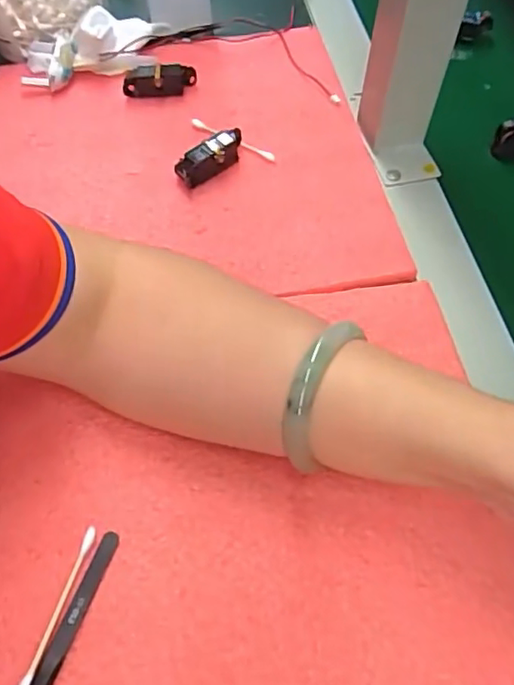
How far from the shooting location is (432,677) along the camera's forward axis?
270 mm

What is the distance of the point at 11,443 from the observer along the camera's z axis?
312mm

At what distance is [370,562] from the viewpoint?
29.1 centimetres

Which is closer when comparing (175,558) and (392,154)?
(175,558)

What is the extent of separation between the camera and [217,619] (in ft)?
0.918

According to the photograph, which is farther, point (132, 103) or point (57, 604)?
point (132, 103)

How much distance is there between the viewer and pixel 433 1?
0.338m

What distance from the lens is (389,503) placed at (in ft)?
0.991

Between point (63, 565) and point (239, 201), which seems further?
point (239, 201)

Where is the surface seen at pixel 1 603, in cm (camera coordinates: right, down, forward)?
(-11.8, 11.8, 28.1)

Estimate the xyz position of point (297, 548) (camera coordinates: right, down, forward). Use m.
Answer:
(0.018, 0.094, 0.292)

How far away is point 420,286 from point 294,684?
21.2 cm

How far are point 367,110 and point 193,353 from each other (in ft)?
0.832

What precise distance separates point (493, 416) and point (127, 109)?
1.132 feet

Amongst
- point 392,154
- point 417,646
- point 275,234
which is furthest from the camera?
point 392,154

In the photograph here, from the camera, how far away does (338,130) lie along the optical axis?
419 mm

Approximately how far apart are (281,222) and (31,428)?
19.5 centimetres

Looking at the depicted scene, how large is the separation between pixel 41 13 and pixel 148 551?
0.416 meters

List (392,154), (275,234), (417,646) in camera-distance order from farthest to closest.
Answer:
1. (392,154)
2. (275,234)
3. (417,646)

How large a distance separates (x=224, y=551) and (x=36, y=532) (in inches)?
3.60

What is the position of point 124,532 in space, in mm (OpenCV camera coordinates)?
(-65, 90, 296)

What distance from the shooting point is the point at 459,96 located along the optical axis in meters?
0.601

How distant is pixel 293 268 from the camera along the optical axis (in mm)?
364
